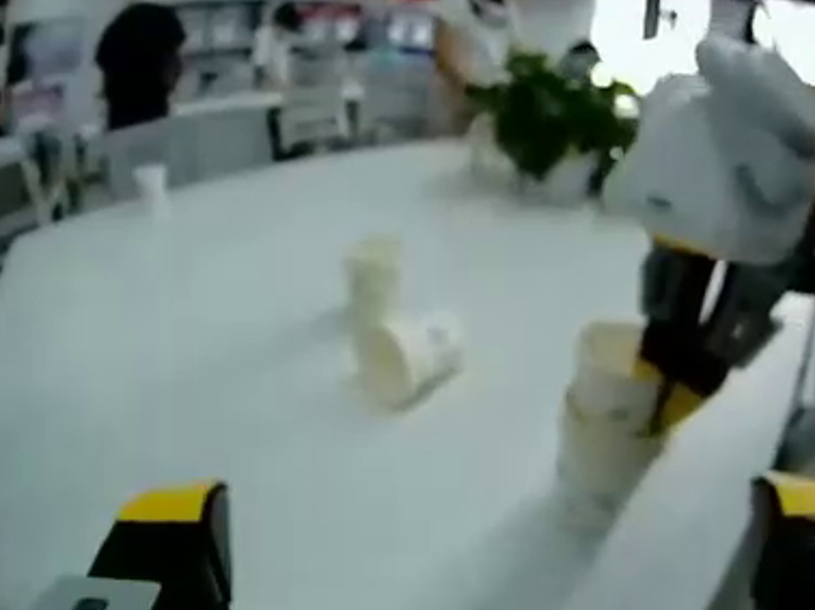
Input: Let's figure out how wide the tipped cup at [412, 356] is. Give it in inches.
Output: 3.4
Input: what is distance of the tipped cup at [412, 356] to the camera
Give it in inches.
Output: 18.2
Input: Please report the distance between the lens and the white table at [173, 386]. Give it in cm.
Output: 47.5
